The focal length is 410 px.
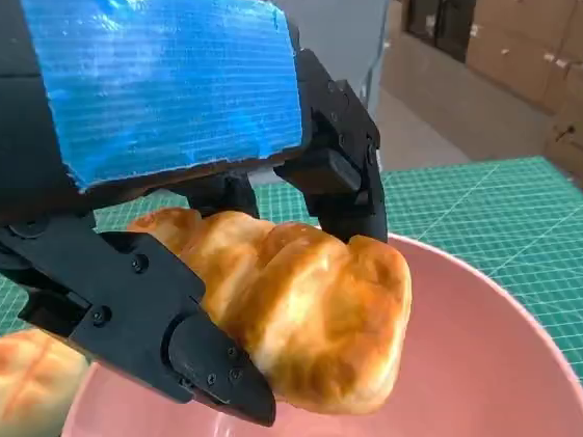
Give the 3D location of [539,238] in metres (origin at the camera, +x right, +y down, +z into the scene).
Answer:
(0.219, 0.017, 0.351)

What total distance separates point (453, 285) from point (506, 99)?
7.237ft

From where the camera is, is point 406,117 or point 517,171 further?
point 406,117

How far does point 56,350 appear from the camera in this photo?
9.49 inches

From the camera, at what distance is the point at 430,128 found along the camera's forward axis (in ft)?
6.112

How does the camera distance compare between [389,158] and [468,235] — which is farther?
[389,158]

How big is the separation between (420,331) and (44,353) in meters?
0.215

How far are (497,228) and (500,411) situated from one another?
0.223 m

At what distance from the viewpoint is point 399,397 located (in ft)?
0.734

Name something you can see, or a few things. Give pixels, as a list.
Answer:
- roll [301, 303]

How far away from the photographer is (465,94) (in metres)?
2.125

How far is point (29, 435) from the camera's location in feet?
0.722

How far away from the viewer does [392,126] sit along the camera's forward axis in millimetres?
1912

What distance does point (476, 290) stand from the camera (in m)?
0.193

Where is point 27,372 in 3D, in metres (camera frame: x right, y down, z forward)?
(-0.147, 0.086, 0.226)

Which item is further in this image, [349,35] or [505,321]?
[349,35]

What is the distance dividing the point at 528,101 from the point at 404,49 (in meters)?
1.072

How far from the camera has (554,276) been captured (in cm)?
31.6
